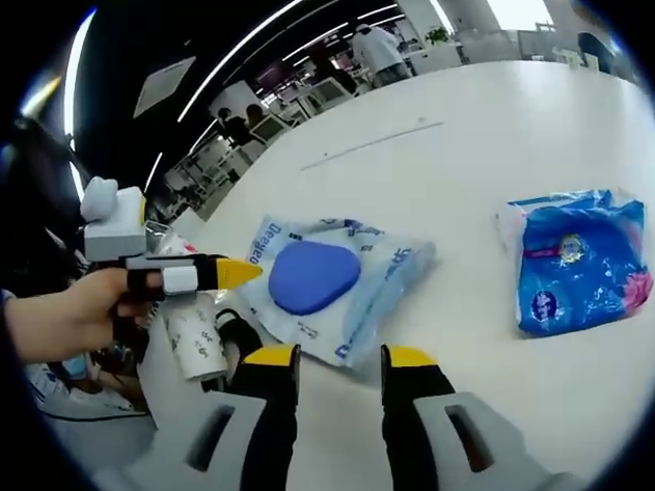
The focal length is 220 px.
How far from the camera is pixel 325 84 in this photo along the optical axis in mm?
1981

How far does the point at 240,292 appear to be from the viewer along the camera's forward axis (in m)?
0.272

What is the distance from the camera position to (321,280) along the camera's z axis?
18.8 cm

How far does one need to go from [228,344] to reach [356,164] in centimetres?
30.6

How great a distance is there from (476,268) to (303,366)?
0.150 m

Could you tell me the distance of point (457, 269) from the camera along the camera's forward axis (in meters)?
0.136

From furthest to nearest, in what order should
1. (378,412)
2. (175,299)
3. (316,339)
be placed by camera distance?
(175,299) > (316,339) > (378,412)

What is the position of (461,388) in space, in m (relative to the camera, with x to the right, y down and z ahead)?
(0.074, 0.081, 0.086)

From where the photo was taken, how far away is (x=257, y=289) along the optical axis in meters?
0.244

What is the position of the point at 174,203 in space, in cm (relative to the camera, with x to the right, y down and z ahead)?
(-371.8, -101.5, 432.5)

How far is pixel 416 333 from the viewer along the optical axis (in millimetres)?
125

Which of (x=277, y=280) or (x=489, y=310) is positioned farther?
(x=277, y=280)

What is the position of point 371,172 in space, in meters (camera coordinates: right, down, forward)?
(0.059, -0.099, 0.283)

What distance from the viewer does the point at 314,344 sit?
0.148 metres

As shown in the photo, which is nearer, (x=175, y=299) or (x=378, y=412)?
(x=378, y=412)

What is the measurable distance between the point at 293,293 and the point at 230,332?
0.094m

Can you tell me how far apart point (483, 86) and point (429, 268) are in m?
0.493

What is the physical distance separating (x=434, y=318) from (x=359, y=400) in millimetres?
73

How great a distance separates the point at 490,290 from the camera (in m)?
0.112

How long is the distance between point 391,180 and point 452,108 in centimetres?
23.2

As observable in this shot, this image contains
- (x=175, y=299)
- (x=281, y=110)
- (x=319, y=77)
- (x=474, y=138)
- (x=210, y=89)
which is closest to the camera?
(x=175, y=299)

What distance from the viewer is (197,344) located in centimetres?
16.5

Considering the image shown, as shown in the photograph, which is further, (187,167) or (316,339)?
(187,167)
